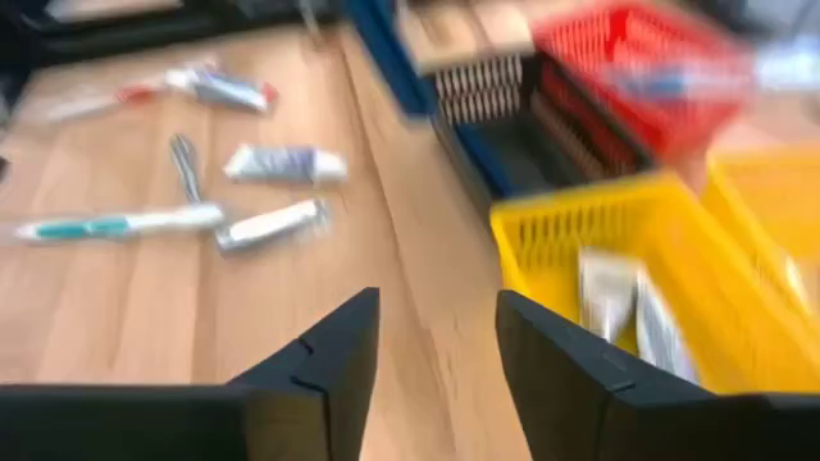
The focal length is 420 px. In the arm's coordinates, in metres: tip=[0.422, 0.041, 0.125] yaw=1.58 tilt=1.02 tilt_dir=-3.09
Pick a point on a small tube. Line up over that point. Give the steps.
Small tube: pixel (295, 164)
Where the gripper would land: (446, 428)
Offset right in the picture ≈ -0.107 m
Offset up in the picture ≈ 0.190 m
Picture right, in the arm's axes = (cos(yaw), sin(yaw)) = (cos(1.58), sin(1.58)) = (-0.009, 1.000)
Picture up, in the arm's axes = (-sin(yaw), cos(yaw)) = (-1.000, -0.009)
Move = offset right * picture right + offset up * picture up = -0.107 * (-0.009, 1.000) + 0.190 * (-1.000, -0.009) = (-0.189, -0.109) m
New position = tip + move = (0.422, 0.041) + (-0.189, -0.109) = (0.233, -0.068) m
Length of the move = sqrt((-0.189)^2 + (-0.109)^2) = 0.218 m
Lined up before moving (within 0.02 m)? 0.218 >= 0.02, so no
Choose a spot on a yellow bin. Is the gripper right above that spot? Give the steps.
Yellow bin: pixel (636, 217)
Where the gripper would land: (446, 428)
Offset right in the picture ≈ 0.120 m
Offset up in the picture ≈ 0.108 m
Picture right, in the arm's axes = (cos(yaw), sin(yaw)) = (cos(1.58), sin(1.58)) = (-0.009, 1.000)
Picture up, in the arm's axes = (-sin(yaw), cos(yaw)) = (-1.000, -0.009)
Move = offset right * picture right + offset up * picture up = 0.120 * (-0.009, 1.000) + 0.108 * (-1.000, -0.009) = (-0.109, 0.119) m
New position = tip + move = (0.422, 0.041) + (-0.109, 0.119) = (0.313, 0.160) m
Length of the move = sqrt((-0.109)^2 + 0.119^2) = 0.161 m
Lined up (within 0.02 m)? 0.161 >= 0.02, so no
